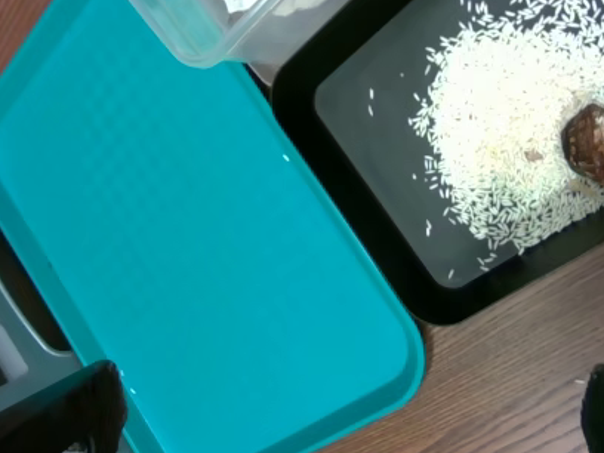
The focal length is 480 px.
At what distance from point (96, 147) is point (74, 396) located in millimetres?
384

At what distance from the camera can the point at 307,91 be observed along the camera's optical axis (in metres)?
0.321

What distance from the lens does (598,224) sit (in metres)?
0.253

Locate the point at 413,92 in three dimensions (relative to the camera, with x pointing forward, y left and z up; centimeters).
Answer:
(29.5, -7.1, 8.4)

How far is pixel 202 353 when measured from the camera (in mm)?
416

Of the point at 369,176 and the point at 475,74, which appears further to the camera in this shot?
the point at 369,176

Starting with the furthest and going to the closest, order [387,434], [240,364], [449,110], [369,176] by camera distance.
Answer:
[240,364]
[387,434]
[369,176]
[449,110]

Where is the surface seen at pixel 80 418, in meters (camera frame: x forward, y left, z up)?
(0.086, 0.037, -0.033)

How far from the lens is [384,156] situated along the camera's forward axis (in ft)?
1.024

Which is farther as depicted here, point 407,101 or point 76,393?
point 407,101

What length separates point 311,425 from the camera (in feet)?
1.236

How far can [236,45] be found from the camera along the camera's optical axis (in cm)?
23.7

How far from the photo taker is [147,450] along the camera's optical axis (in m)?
0.458

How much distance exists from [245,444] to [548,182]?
31.9 centimetres

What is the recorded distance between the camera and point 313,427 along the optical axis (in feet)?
1.232

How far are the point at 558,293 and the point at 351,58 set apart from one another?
0.197 meters

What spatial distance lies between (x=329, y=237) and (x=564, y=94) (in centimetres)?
17.5

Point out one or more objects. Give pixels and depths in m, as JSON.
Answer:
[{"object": "black tray", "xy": [356, 156], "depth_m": 0.322}]
